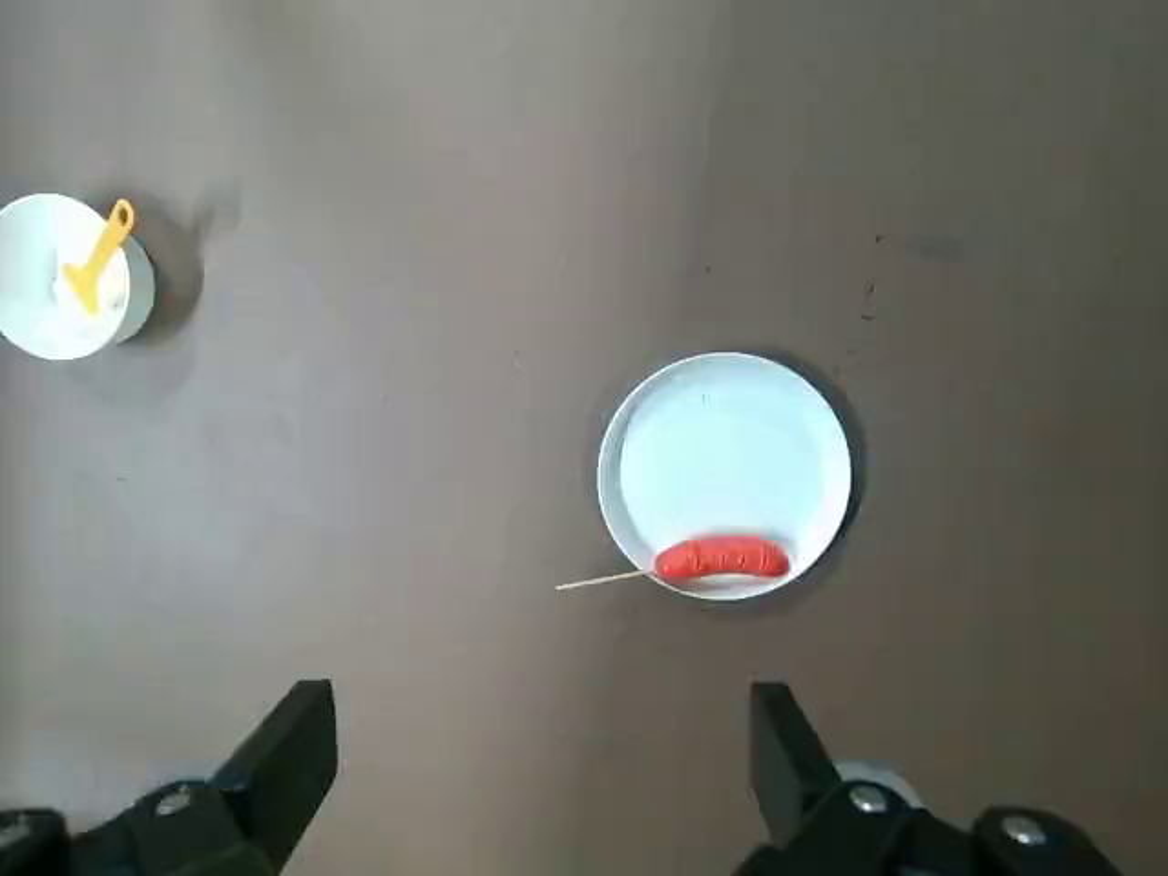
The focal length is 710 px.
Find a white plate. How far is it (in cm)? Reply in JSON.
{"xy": [723, 446], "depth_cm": 52.9}
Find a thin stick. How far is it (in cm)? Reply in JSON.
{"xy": [634, 573], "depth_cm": 54.8}
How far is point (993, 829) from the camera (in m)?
0.090
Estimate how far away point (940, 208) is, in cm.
49.8
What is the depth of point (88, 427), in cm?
57.3
